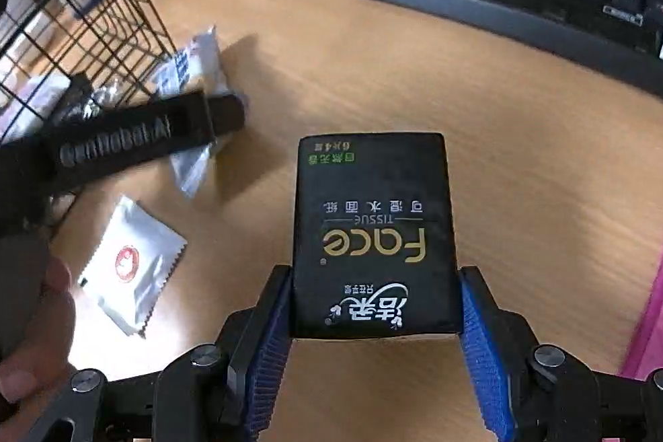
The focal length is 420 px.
To shove the keyboard near [655, 16] toward the middle of the image, which side of it do you press on, right or left? Answer: right
Hit the keyboard near [655, 16] sideways toward the farthest side edge of the frame. Which way is that, left or right? Answer: left
